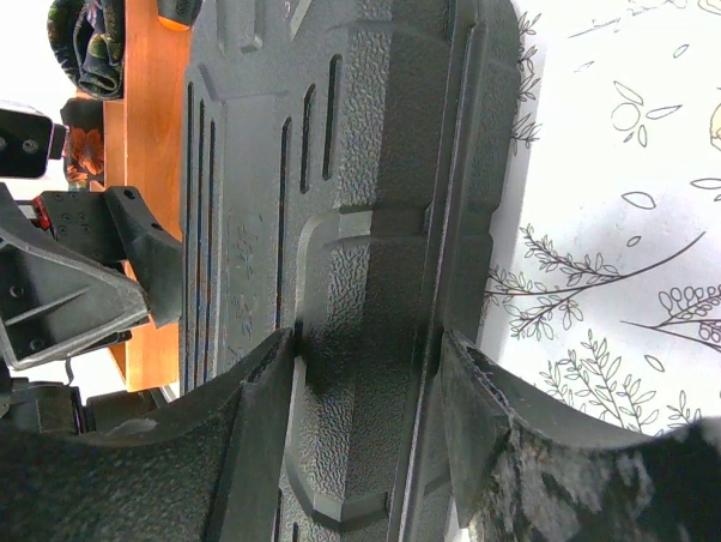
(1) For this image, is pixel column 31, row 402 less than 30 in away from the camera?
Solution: Yes
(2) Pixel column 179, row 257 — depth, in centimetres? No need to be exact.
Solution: 29 cm
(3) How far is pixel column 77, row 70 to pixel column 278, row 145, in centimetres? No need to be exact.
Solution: 33 cm
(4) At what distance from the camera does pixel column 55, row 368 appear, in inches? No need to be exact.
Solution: 19 in
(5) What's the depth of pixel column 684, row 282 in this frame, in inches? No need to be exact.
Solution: 5 in
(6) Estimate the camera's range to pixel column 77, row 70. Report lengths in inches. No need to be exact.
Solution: 15 in
